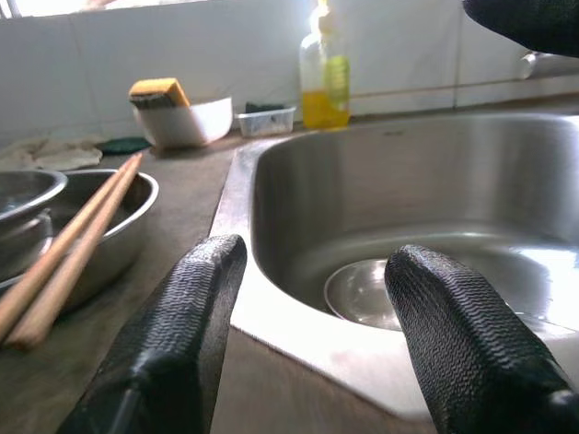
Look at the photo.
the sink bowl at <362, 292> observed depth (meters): 0.438
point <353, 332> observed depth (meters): 0.134
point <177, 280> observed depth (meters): 0.071
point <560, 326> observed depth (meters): 0.422
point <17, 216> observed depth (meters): 0.173
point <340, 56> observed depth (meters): 0.505
